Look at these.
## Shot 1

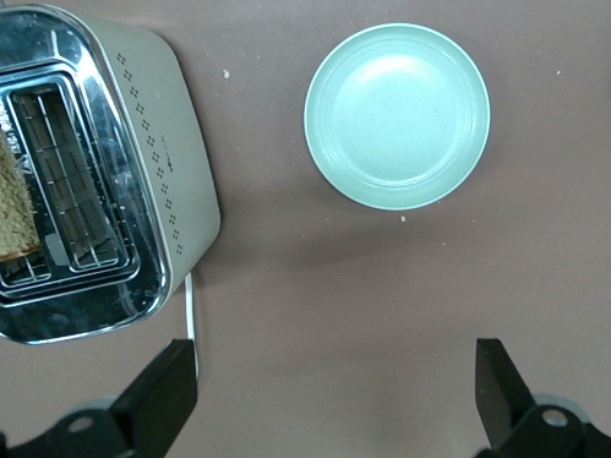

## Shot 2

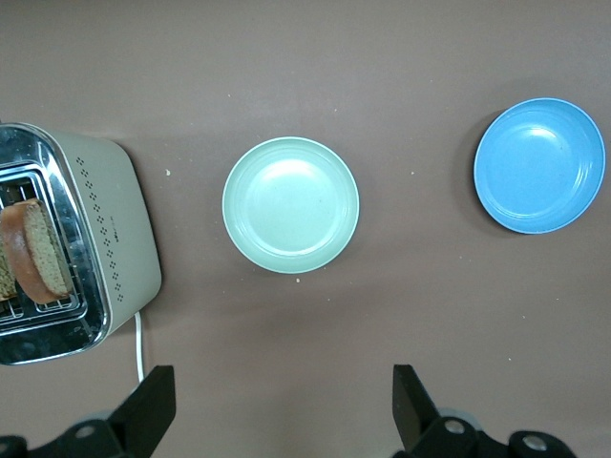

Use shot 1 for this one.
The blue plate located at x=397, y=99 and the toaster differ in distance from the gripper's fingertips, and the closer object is the toaster.
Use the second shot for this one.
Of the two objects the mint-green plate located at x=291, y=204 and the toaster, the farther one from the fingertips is the mint-green plate.
